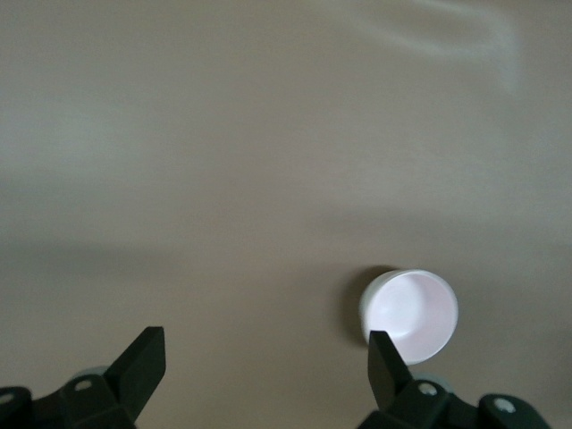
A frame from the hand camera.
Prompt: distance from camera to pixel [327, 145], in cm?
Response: Around 43.8cm.

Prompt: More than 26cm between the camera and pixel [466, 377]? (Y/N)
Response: Y.

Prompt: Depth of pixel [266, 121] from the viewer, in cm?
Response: Around 42.5cm.

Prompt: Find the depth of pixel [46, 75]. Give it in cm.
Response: Around 38.6cm.

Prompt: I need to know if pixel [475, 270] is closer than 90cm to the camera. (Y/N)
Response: Y.

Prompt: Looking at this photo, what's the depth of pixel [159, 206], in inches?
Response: Around 16.4in.

